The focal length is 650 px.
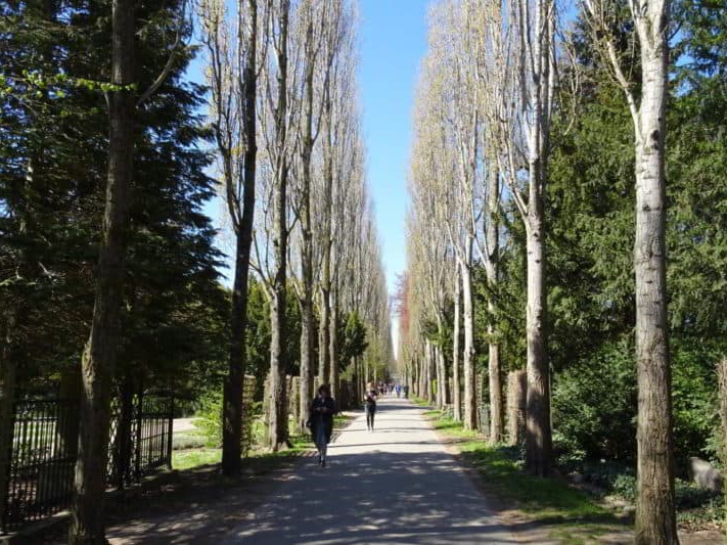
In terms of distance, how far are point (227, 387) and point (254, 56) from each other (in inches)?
280

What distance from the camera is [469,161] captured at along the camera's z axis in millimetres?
22379

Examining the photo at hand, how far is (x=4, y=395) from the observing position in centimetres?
666

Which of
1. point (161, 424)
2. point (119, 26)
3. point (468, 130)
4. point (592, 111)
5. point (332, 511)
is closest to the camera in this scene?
point (119, 26)

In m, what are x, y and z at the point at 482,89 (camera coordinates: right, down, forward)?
(2.96, -4.56, 16.08)

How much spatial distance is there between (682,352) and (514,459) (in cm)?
423

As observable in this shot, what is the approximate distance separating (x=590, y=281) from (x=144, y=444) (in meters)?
11.0

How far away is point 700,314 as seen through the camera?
11134 mm

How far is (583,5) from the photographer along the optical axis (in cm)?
931

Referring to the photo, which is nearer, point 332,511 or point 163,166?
point 332,511

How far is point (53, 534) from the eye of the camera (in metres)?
7.79

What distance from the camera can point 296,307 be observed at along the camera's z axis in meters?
41.3

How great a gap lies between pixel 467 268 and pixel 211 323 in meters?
12.1

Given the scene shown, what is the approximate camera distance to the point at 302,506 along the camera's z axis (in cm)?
939

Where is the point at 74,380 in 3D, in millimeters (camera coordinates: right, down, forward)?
(-4356, 1632, 9787)

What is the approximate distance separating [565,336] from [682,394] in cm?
463

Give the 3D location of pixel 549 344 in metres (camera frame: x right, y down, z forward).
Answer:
(4.79, 1.84, 16.57)

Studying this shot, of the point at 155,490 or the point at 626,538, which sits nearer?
the point at 626,538

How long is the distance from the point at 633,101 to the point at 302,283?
55.4 ft

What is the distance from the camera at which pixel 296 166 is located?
843 inches

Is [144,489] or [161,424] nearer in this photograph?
[144,489]

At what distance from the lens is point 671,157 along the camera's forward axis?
1285 cm

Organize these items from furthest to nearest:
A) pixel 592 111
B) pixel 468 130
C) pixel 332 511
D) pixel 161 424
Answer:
pixel 468 130, pixel 592 111, pixel 161 424, pixel 332 511
